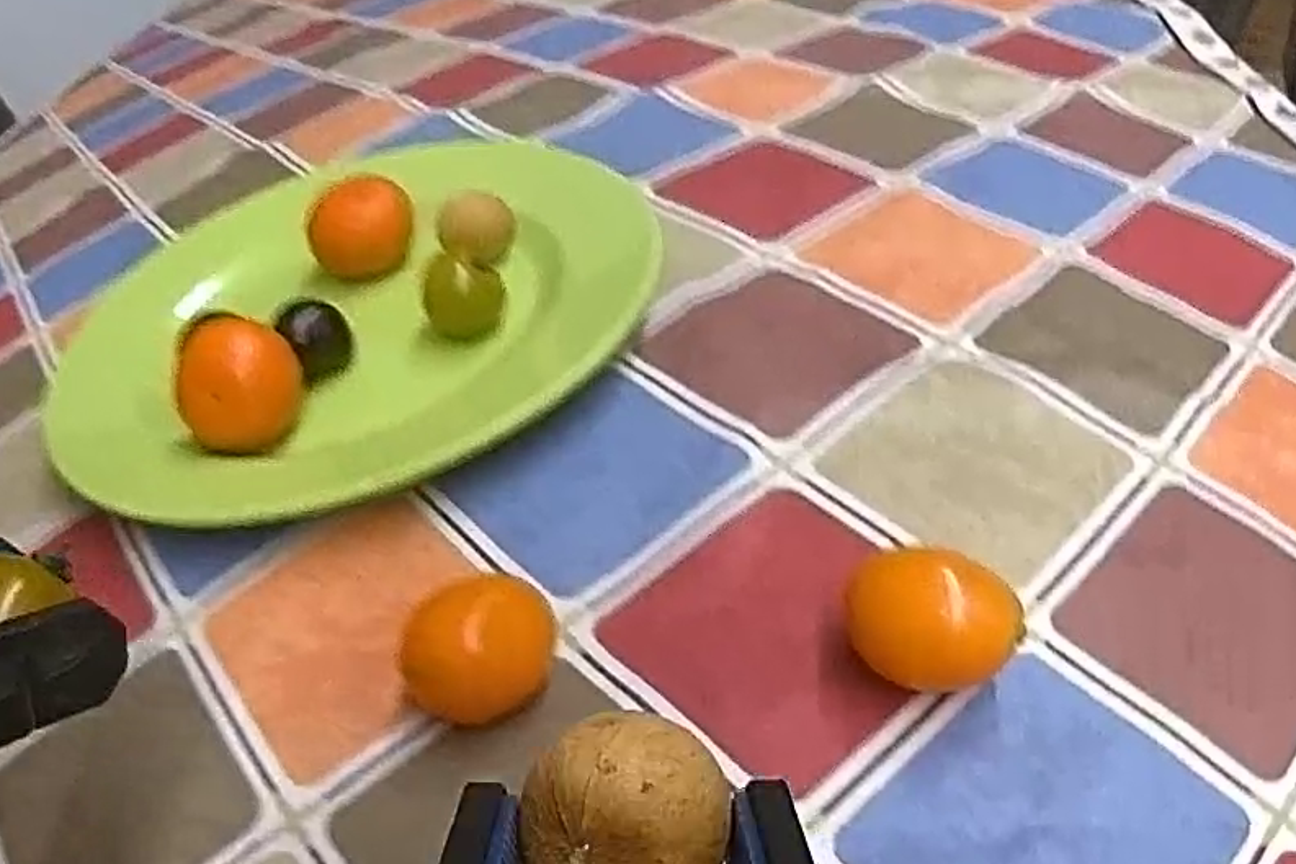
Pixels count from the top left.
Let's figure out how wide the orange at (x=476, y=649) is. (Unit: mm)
Approx. 32 millimeters
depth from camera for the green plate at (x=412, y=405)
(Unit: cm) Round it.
Approx. 30 centimeters
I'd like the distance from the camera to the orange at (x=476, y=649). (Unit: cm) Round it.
Approx. 20 centimeters
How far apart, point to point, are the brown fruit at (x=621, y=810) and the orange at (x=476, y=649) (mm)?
Approx. 103 millimeters
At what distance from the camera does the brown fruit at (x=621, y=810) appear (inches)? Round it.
Approx. 4 inches
